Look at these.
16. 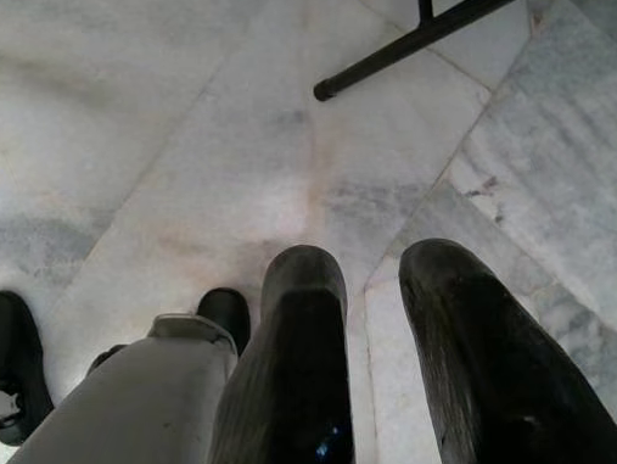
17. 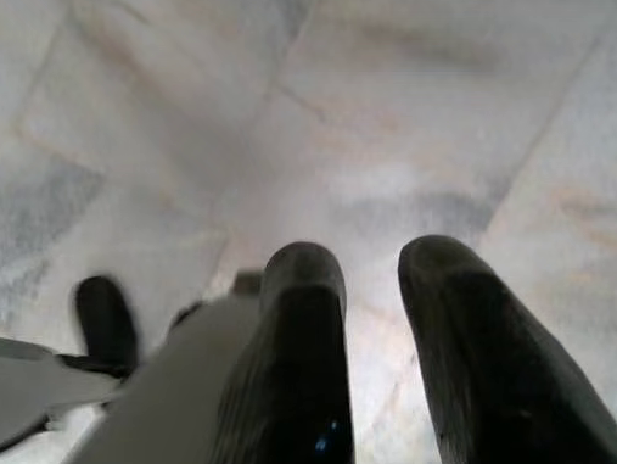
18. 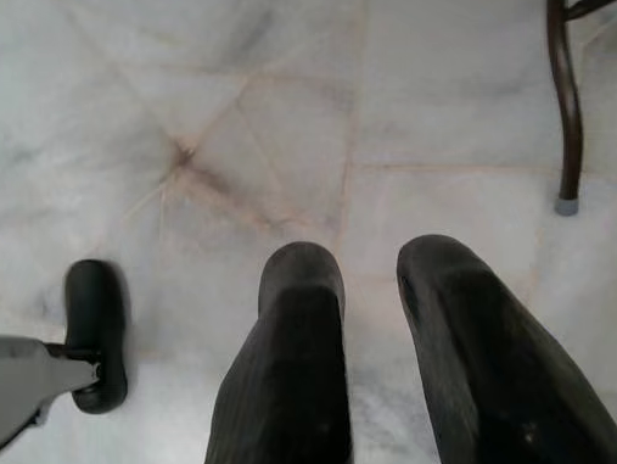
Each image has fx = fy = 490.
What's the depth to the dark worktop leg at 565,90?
62.0 cm.
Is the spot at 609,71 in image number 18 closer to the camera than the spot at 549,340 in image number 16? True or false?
False.
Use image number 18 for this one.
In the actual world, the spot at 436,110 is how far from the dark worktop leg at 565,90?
16.0 cm.
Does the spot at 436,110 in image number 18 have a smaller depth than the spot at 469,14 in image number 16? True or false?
False.
